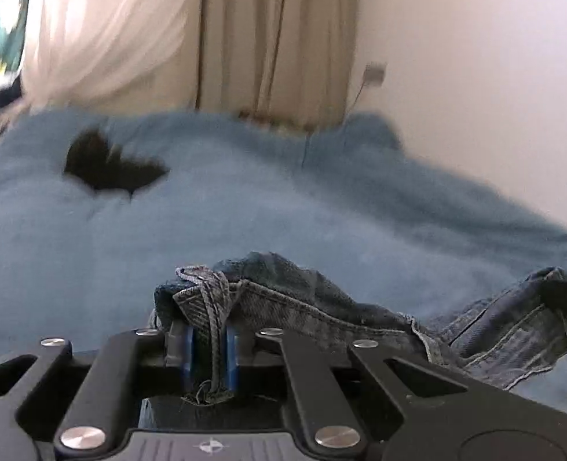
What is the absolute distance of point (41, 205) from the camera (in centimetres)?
89.3

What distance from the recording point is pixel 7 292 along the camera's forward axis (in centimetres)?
54.9

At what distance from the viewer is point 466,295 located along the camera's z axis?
711 millimetres

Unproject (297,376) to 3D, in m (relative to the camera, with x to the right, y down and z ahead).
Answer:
(0.004, 0.030, 0.087)

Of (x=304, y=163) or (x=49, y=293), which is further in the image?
(x=304, y=163)

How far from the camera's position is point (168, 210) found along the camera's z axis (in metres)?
0.981

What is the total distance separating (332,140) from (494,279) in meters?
1.214

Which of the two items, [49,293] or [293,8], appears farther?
[293,8]

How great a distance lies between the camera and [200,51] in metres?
1.931

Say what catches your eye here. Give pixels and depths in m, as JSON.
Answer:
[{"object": "bed", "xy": [213, 224], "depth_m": 0.912}]

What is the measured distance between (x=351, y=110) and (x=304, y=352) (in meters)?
2.284

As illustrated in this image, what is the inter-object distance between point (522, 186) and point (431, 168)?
34.5 cm

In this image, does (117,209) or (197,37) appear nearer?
(117,209)

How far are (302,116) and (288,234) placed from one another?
1.508 metres

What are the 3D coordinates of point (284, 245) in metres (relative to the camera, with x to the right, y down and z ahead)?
(0.002, 0.028, 0.824)

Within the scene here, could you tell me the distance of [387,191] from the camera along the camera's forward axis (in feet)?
4.848

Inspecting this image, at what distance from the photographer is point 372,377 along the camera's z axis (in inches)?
3.45

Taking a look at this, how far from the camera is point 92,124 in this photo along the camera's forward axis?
1.584 m
